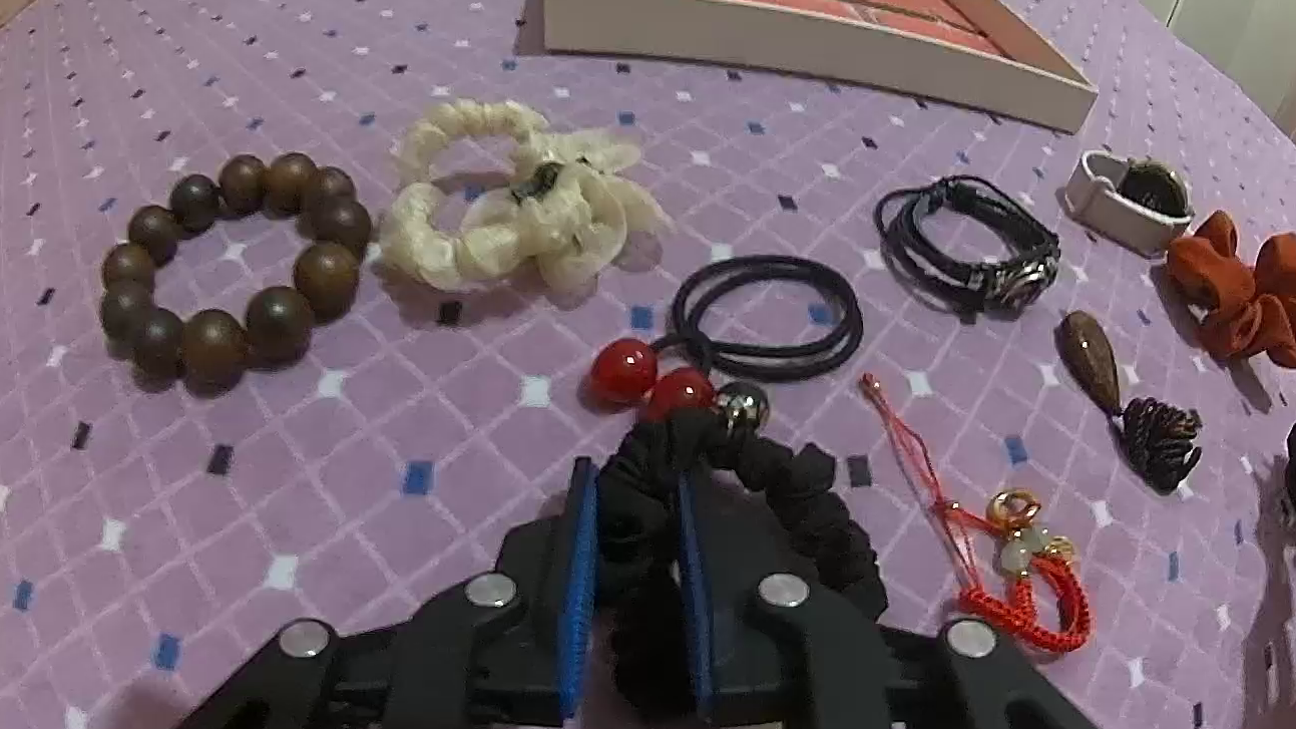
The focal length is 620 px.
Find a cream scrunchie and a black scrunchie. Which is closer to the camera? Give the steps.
Cream scrunchie: at (567, 212), depth ≈ 16.2 cm
Black scrunchie: at (657, 451), depth ≈ 12.8 cm
Compare the depths: 12.8 < 16.2
Closer to the camera: black scrunchie
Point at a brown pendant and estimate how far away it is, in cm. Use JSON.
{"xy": [1080, 338], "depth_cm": 17.1}
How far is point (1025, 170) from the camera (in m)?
0.264
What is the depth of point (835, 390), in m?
0.161
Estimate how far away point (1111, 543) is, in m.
0.129
